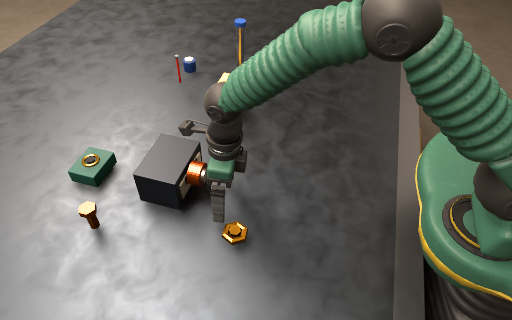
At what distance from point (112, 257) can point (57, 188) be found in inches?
9.96

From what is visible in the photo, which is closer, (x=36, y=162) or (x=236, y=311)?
(x=236, y=311)

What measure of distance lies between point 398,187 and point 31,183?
0.882 meters

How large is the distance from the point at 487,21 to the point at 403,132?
3237 millimetres

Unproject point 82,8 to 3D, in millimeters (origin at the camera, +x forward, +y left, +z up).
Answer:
(1579, 725, 633)

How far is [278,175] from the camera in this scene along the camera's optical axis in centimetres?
93.8

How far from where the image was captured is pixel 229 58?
132.4 centimetres

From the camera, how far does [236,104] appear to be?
59.9cm

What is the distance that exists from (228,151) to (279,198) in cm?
23.9

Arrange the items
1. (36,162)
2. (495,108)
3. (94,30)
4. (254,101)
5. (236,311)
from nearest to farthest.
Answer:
1. (495,108)
2. (254,101)
3. (236,311)
4. (36,162)
5. (94,30)

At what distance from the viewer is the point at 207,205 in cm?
86.7

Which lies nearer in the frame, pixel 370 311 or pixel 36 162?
pixel 370 311

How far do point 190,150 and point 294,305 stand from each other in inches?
15.76

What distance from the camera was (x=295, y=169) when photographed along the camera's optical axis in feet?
3.129

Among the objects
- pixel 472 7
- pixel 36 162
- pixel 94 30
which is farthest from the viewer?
pixel 472 7

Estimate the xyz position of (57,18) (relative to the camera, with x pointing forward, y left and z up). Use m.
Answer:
(1.510, 0.793, 0.565)

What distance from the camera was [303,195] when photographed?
895 millimetres

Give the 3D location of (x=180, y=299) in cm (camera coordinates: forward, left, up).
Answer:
(71.0, 14.2, -26.2)

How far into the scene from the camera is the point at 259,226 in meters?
0.830

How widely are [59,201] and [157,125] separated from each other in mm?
324

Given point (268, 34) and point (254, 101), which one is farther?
point (268, 34)

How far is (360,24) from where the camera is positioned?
0.440 m

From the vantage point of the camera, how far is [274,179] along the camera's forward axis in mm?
928
